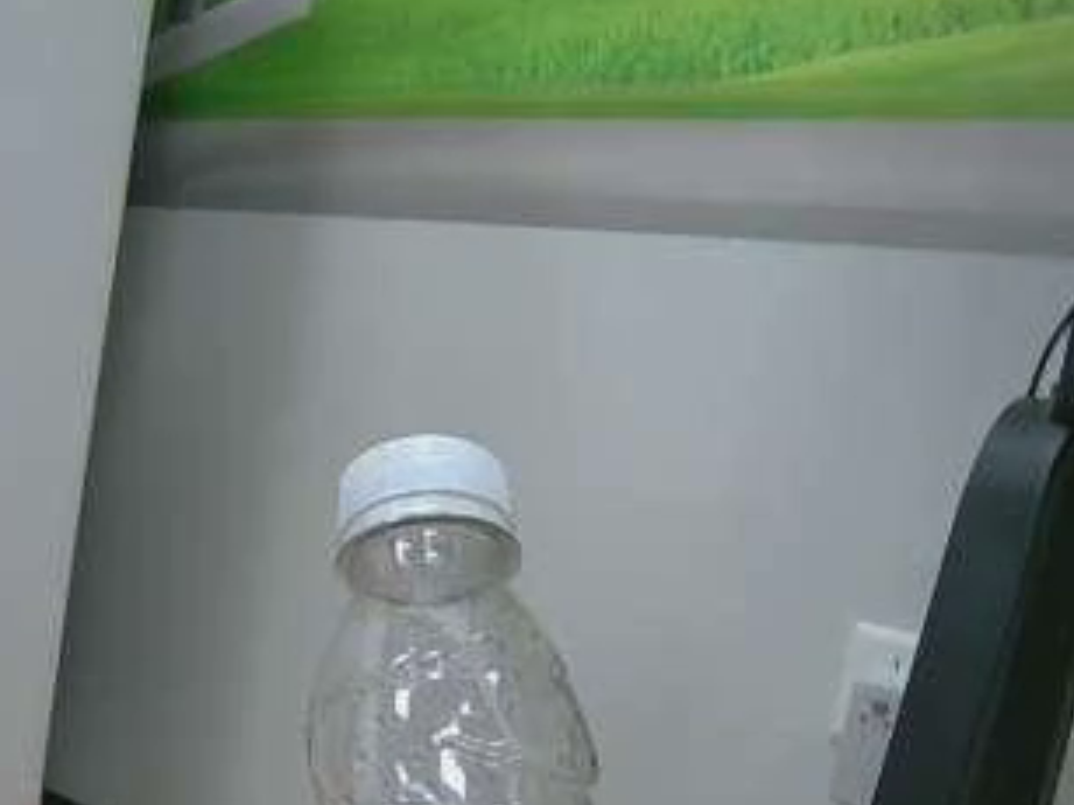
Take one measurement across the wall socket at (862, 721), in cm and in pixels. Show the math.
Real span ≈ 12.3 cm
Opposite edges: (842, 802), (886, 629)
Span in the image = sqrt((886 - 842)^2 + (802 - 629)^2) = 179 px
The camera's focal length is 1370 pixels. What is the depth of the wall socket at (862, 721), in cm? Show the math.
Depth = focal length * real span / span in the image = 1370 * 12.3 / 179 = 94.1 cm
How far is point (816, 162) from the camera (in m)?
0.966
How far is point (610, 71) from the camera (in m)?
1.063
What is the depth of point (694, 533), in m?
1.028
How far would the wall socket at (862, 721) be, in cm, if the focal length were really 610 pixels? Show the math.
Depth = focal length * real span / span in the image = 610 * 12.3 / 179 = 41.9 cm
